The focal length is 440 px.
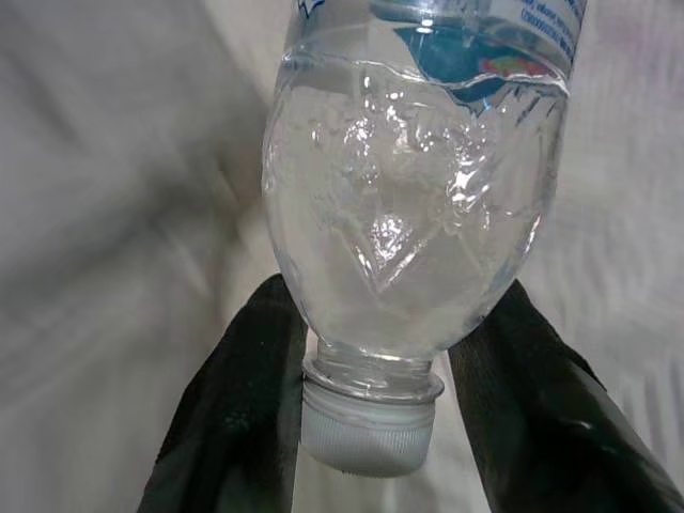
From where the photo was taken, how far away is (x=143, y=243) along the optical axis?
6.96 inches

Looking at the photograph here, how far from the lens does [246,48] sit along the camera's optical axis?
328 mm

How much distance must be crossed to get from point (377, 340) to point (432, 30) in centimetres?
5.6

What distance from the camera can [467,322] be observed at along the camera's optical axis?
0.078 metres

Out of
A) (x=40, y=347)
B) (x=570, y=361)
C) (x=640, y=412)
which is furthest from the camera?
(x=640, y=412)

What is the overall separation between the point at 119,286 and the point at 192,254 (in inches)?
1.44

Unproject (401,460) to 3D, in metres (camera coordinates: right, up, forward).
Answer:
(0.010, -0.036, 0.077)

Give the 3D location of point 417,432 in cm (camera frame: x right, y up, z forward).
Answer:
(1.3, -3.1, 7.8)

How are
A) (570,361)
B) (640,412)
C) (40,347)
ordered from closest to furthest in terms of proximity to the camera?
(570,361) < (40,347) < (640,412)

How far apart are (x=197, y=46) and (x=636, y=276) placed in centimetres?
31.9

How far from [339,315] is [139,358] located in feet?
0.372

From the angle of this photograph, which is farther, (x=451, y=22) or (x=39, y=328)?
(x=39, y=328)

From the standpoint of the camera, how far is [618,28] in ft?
1.234

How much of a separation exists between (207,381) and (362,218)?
38 mm

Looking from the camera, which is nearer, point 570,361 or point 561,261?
point 570,361

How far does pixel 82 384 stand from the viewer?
0.147 metres

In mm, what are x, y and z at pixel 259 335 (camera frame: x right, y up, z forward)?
(-15, -14, 77)

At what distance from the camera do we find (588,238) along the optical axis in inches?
10.29

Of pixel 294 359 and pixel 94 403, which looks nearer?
pixel 294 359

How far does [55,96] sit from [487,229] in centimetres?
27.8

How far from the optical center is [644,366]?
0.225 metres

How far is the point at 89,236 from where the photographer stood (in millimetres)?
164

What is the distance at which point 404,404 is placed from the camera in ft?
0.252
